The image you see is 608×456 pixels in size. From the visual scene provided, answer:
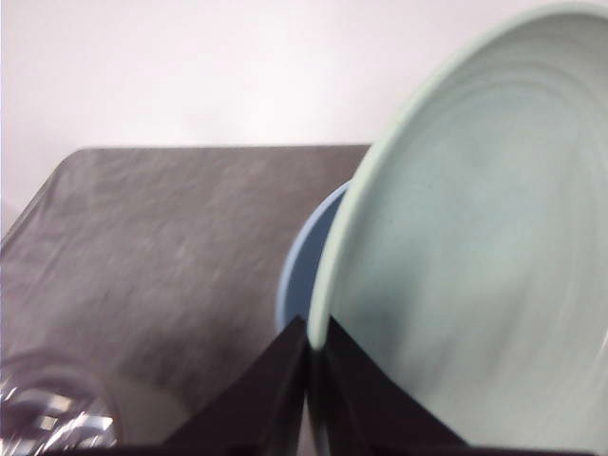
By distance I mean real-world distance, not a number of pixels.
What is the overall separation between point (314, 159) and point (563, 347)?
1.524ft

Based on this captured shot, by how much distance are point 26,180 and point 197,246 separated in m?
0.596

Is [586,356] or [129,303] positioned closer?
[586,356]

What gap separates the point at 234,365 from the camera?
1.551 feet

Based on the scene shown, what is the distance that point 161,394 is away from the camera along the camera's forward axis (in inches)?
18.13

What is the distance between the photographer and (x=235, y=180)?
64.8 cm

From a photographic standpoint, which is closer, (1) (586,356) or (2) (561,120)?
(2) (561,120)

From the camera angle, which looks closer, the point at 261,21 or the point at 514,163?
the point at 514,163

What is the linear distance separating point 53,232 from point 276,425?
0.808 metres

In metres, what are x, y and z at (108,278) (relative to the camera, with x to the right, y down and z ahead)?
(-0.296, 0.076, 0.628)

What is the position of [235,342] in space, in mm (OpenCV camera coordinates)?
(-88, 131, 488)

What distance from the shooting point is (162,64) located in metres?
0.619

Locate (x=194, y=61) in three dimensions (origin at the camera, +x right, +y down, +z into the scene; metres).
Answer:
(-0.162, -0.227, 0.591)

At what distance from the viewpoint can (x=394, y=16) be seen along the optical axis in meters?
0.437

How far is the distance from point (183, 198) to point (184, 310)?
200 mm

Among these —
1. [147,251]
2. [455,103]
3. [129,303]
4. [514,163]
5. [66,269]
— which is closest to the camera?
[455,103]

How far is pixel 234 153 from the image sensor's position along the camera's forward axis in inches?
27.09

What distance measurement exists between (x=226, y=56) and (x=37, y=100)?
489mm

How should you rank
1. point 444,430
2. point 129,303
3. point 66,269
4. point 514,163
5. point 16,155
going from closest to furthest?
point 444,430 → point 514,163 → point 129,303 → point 66,269 → point 16,155

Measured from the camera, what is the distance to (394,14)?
17.12 inches

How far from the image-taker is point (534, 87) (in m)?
0.144

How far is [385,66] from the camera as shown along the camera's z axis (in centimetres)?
48.9

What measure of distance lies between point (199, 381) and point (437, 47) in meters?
0.440
